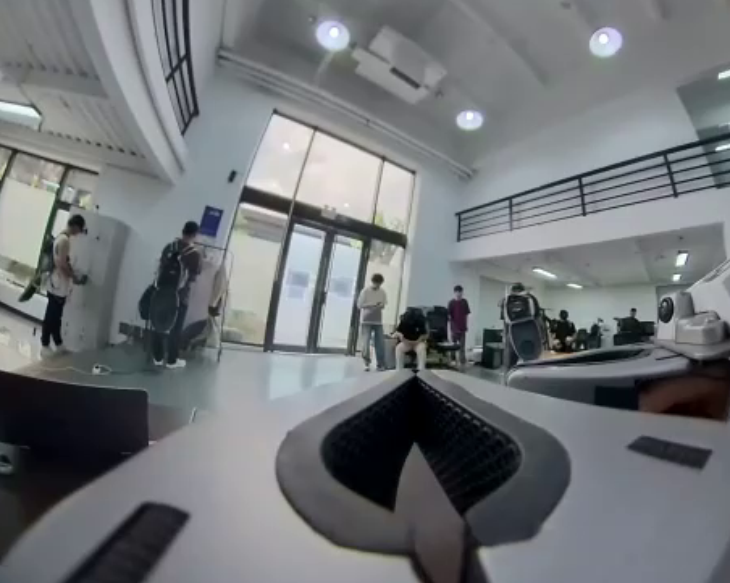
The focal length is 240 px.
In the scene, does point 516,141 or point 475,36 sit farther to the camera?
point 516,141

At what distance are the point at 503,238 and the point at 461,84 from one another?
3.362m

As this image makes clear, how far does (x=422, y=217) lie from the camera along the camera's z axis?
5.103 metres

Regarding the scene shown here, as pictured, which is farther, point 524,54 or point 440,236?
point 440,236

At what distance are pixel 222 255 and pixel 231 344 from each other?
1466mm

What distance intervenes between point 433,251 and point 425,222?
0.688m

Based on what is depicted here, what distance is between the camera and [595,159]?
8.431 feet

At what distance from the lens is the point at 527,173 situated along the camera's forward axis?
3.806m

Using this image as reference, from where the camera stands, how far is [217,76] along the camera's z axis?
3.002 metres

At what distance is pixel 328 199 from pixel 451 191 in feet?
10.159

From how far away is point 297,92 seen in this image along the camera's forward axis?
11.453 feet

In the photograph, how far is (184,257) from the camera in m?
2.643

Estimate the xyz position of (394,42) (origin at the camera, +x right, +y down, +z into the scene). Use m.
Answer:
(0.293, -3.894, 2.648)

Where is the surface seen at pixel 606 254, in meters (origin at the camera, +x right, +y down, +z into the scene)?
(4.244, -0.508, 3.015)

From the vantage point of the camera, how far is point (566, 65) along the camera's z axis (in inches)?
89.81

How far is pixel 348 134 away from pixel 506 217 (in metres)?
3.720

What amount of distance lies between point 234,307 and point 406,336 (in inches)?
110.95

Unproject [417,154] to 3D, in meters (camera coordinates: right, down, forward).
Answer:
(1.151, -3.196, 4.999)

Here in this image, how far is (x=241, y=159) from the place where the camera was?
349.3 centimetres

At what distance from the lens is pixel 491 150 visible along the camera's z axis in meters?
4.662
